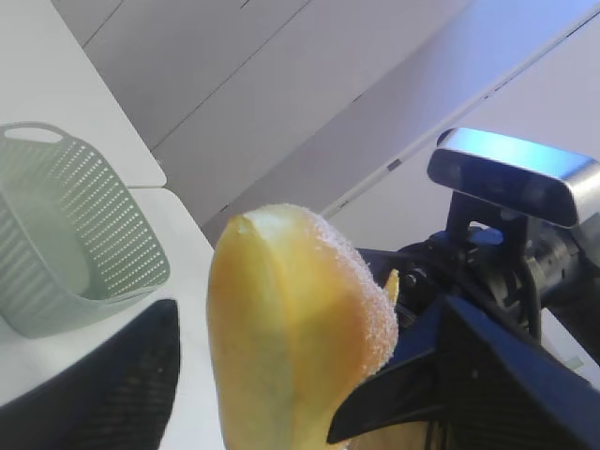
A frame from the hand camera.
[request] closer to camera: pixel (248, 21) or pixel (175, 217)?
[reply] pixel (175, 217)
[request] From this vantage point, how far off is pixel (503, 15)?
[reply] 137.7 cm
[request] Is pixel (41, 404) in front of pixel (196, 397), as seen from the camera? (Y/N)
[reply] Y
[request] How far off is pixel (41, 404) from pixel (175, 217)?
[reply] 70.6 cm
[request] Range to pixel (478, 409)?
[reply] 9.7 cm
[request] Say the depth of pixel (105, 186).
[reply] 55.5 cm
